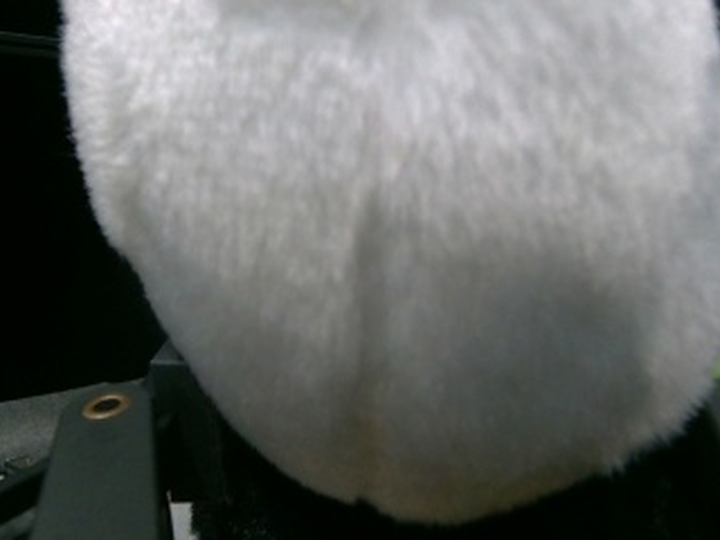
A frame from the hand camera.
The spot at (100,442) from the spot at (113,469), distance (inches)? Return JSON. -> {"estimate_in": 0.2}
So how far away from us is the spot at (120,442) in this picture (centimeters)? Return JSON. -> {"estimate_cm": 6.5}
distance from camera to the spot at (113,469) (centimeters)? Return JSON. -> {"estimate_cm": 6.1}
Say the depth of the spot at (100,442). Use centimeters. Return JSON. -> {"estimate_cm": 6.5}
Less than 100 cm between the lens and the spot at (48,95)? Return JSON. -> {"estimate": true}
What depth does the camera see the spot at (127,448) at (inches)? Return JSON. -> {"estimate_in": 2.5}
